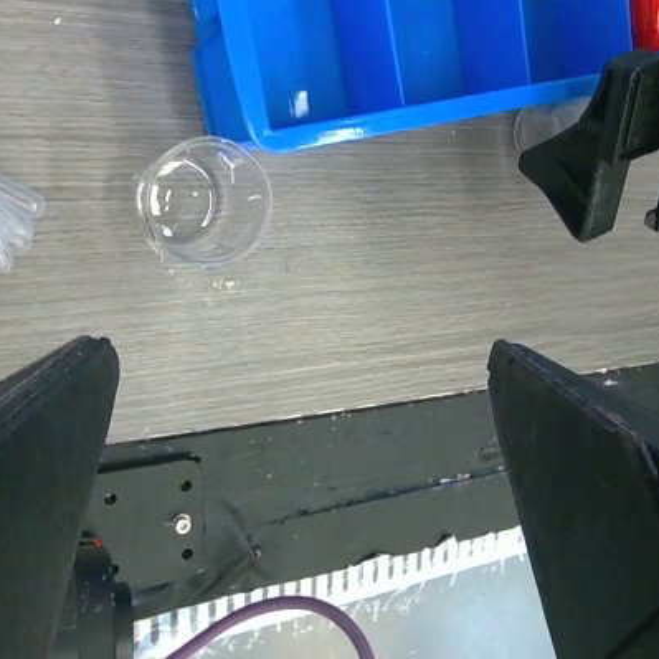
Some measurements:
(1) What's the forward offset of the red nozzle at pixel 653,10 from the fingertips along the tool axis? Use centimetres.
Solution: 30.7 cm
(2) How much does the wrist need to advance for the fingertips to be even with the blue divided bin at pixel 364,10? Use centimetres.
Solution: 24.4 cm
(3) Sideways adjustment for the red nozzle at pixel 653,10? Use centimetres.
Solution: 22.3 cm to the right
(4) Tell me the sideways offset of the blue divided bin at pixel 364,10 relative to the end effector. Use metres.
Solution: 0.031 m to the right
